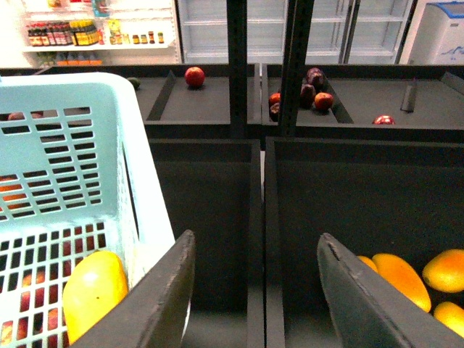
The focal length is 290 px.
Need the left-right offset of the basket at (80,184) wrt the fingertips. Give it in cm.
20 cm left.
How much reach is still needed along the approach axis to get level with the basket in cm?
23 cm.
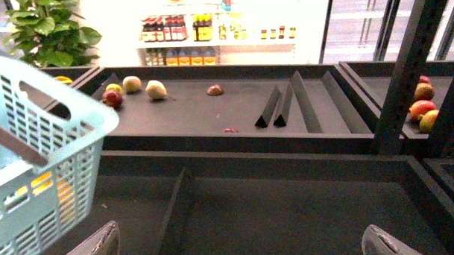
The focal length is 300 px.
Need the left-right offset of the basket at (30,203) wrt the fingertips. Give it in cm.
22 cm left.
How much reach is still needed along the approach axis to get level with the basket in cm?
19 cm.
